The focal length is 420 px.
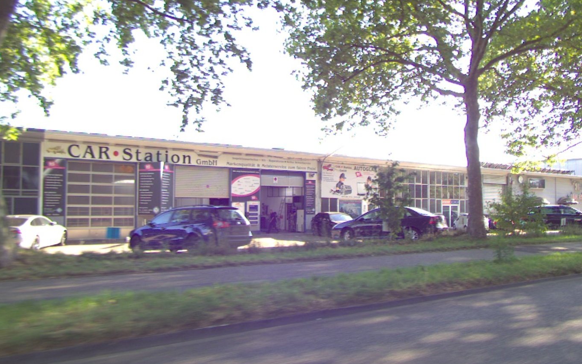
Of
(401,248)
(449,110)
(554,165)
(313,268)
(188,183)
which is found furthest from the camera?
(554,165)

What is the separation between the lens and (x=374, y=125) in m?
20.8

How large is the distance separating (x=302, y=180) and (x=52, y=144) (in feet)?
50.6

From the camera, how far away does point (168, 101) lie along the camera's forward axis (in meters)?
12.0

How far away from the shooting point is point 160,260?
915cm

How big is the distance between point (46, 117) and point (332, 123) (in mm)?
10167

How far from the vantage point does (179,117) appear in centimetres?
1291

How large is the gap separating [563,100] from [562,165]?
25.4m

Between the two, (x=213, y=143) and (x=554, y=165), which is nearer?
(x=213, y=143)

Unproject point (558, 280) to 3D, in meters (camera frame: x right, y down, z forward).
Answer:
(5.29, 1.87, 8.52)

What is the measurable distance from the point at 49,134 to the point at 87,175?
2.69 m

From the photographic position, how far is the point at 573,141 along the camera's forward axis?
28.4 m

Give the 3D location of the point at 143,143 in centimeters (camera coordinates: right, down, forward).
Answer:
(-829, -208, 2342)

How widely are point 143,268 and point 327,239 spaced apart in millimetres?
6168

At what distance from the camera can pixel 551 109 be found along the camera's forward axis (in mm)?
28388

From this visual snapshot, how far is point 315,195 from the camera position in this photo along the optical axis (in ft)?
97.7

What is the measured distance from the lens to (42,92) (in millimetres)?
14247

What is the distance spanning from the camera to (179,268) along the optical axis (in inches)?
333

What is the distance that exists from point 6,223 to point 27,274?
1.30 metres

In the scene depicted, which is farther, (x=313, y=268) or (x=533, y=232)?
(x=533, y=232)

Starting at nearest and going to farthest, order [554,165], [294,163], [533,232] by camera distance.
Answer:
[533,232]
[294,163]
[554,165]

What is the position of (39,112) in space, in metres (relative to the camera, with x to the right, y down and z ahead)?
(-8.63, -2.30, 14.21)

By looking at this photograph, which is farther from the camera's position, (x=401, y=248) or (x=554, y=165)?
(x=554, y=165)
